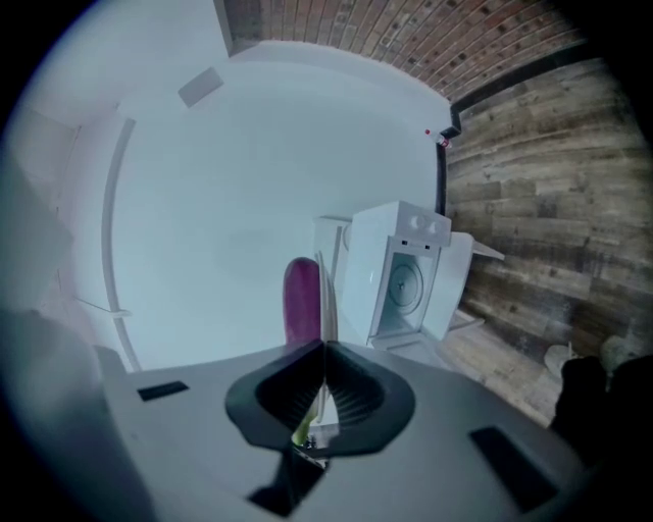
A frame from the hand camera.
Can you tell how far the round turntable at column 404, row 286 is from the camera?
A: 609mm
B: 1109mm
A
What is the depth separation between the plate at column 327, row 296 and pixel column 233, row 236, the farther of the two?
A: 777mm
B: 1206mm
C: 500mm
C
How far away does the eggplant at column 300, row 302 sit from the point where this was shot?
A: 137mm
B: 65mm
A
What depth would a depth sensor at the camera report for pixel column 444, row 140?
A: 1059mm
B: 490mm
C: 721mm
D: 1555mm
C
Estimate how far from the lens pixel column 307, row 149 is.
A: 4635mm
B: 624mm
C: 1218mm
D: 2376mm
B
